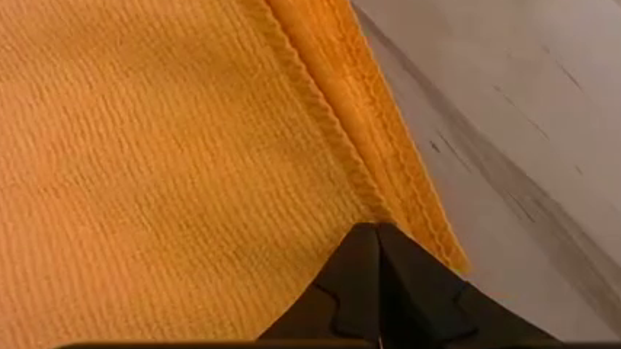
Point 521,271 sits 0.108 m from the camera.
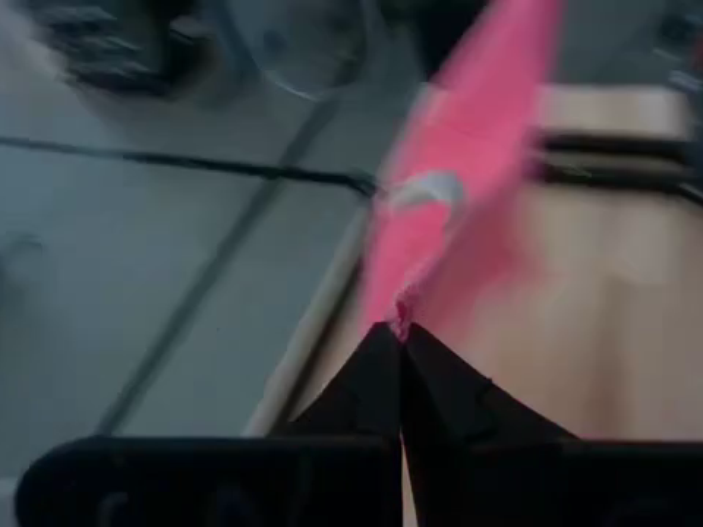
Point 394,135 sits 2.173 m from the camera.
